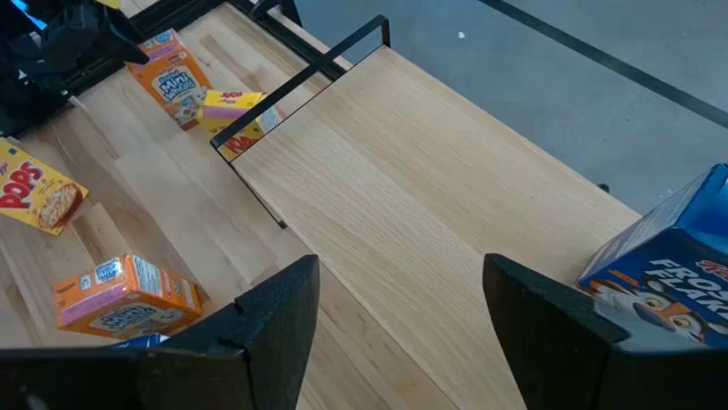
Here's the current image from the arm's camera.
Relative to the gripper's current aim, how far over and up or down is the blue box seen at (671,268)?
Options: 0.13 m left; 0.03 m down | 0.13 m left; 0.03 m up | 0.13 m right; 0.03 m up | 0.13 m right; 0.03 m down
0.13 m right; 0.03 m down
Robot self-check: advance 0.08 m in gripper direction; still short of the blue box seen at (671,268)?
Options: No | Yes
No
